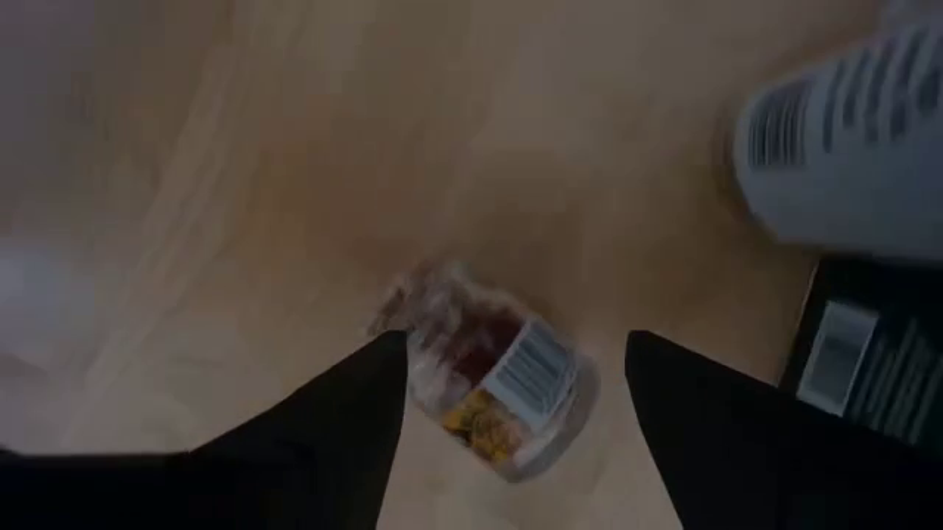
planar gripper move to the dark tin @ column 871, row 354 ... 86 mm right; 3 mm down
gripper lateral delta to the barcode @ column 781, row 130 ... 60 mm right
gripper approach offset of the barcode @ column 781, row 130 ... 17 mm
